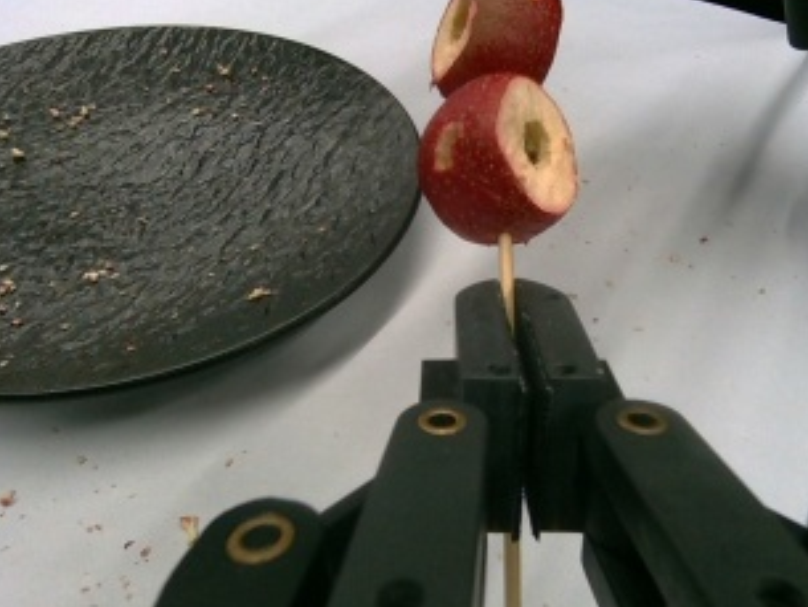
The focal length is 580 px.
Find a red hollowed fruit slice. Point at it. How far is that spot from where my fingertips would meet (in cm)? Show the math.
Where the fingertips would meet: at (497, 335), depth: about 11.4 cm
Red hollowed fruit slice: at (496, 163), depth: about 8.3 cm
Ahead = object depth - fingertip depth = 8.3 - 11.4 = -3.1 cm
Right of the fingertips: about -0.3 cm
Down from the fingertips: about -2.7 cm
Total distance = sqrt(ahead^2 + right^2 + down^2) = sqrt((-3.1)^2 + (-0.3)^2 + (-2.7)^2) = 4.1 cm
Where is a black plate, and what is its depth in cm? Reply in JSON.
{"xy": [200, 205], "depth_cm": 20.9}
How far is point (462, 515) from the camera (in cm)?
5.6
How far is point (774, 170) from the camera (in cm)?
28.0
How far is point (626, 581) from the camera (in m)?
0.07
